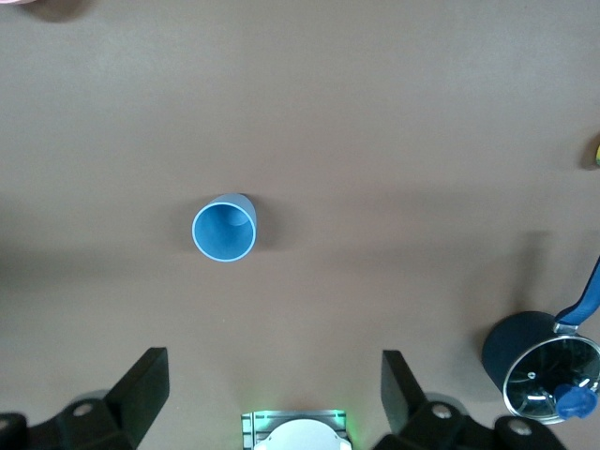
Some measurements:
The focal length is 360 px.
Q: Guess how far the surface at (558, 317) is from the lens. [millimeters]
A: roughly 557 millimeters
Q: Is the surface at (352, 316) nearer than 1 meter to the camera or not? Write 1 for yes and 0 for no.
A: 1
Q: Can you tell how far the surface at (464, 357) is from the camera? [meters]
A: roughly 0.654 meters
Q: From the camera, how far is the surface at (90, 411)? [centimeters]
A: roughly 10.5 centimeters
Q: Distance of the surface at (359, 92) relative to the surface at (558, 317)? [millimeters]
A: roughly 460 millimeters
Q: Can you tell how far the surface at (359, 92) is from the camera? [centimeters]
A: roughly 50.4 centimeters
